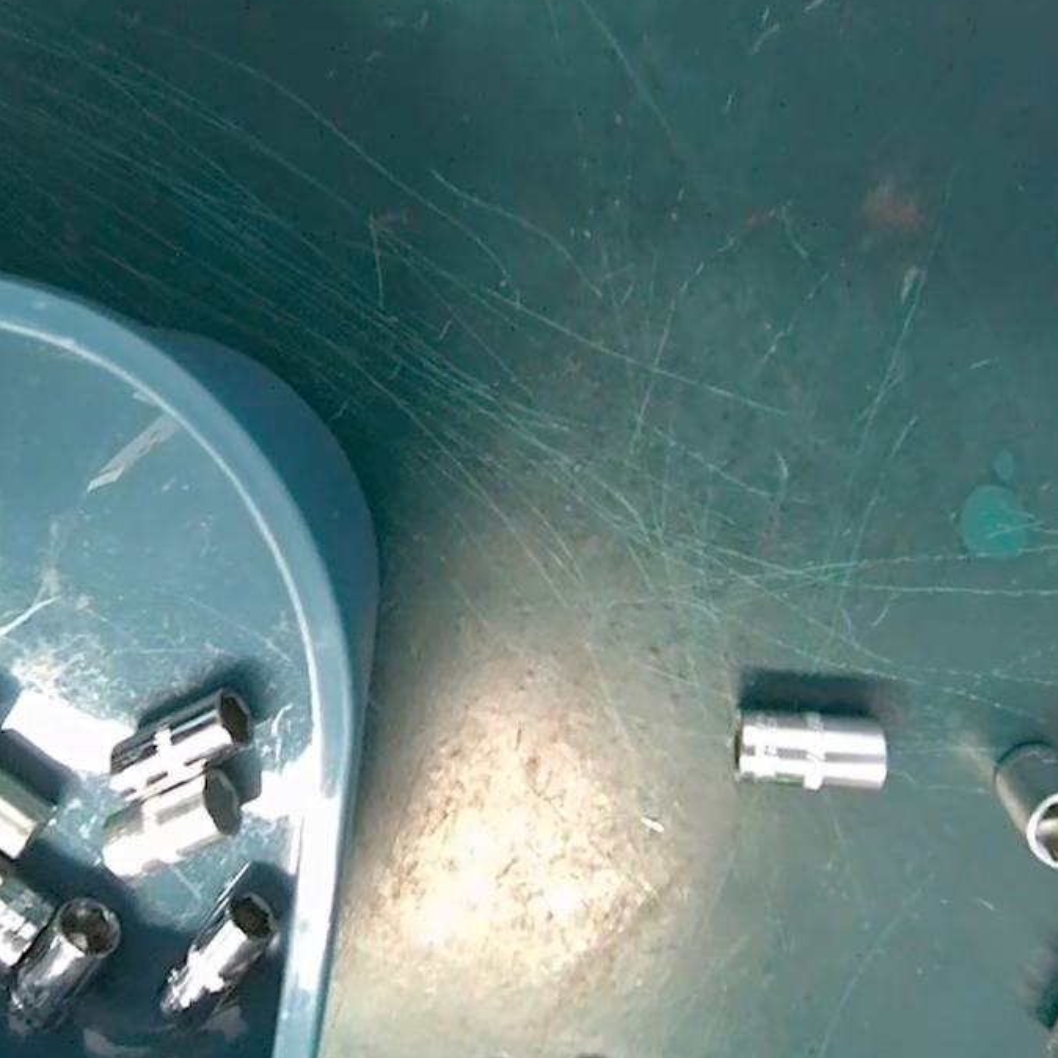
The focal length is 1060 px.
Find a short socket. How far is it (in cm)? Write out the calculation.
Pixel: (175, 820)
Opposite edges: (101, 858), (236, 794)
Span in pixels = sqrt((236 - 101)^2 + (858 - 794)^2) = 149 px
True span ≈ 2.8 cm
Depth = focal length * true span / span in pixels = 1060 * 2.8 / 149 = 19.9 cm
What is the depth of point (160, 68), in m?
0.184
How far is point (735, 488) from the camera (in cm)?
19.1
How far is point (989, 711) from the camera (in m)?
0.197
